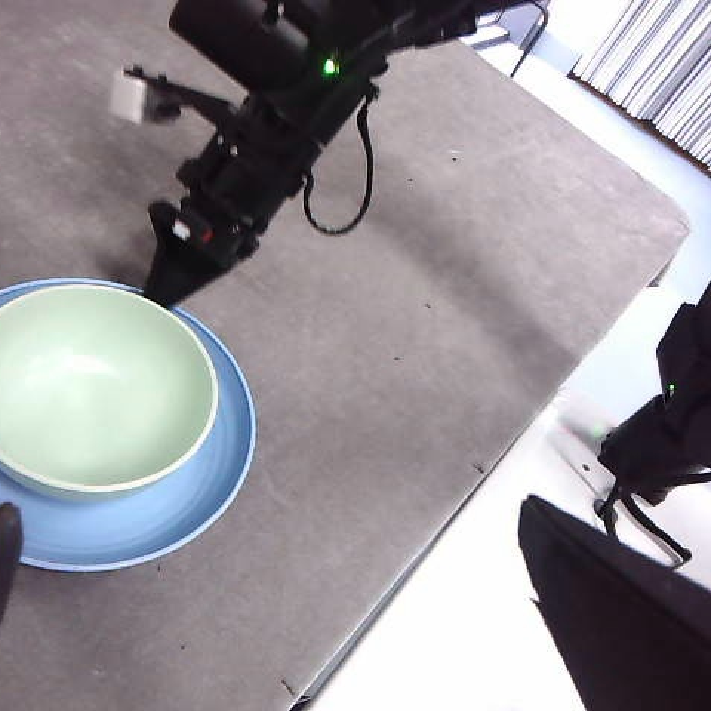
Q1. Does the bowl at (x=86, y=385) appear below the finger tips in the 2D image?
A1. No.

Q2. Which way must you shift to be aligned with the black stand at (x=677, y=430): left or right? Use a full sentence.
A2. Relative to my fingers, the black stand at (x=677, y=430) is on my right.

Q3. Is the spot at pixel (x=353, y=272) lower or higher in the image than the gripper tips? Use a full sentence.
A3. In the image, the spot at pixel (x=353, y=272) appears higher than the gripper tips.

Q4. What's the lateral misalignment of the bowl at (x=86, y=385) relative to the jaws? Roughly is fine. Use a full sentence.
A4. To line the gripper up with the bowl at (x=86, y=385), it needs to move 120 mm left.

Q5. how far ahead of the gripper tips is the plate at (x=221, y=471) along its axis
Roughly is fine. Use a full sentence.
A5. Ignoring sideways offset, the plate at (x=221, y=471) is ahead of the fingertips along the gripper's pointing direction by 257 mm.

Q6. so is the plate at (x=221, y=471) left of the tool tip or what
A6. Yes.

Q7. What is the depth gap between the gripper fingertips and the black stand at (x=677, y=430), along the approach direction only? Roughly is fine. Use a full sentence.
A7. The approach depth from the fingertips to the black stand at (x=677, y=430) is about 318 mm.

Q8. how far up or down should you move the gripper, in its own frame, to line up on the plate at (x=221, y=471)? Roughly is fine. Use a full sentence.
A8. The TCP, moving up or down in the gripper's own frame to center on the plate at (x=221, y=471), needs to go 140 mm down.

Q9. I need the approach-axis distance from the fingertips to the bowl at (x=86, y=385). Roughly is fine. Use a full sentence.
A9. In the pointing direction, the distance still to close between the jaws and the bowl at (x=86, y=385) is 289 mm.

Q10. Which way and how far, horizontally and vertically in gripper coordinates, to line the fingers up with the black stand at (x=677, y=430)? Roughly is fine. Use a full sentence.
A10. The sideways and vertical offset from the gripper's axis to the black stand at (x=677, y=430) is 280 mm right and 142 mm down.

